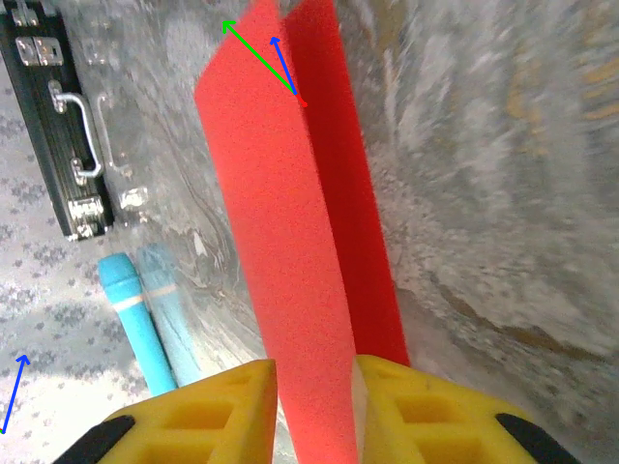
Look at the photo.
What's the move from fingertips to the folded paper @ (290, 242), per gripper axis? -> Go 0.01 metres to the left, 0.01 metres up and 0.06 metres forward.
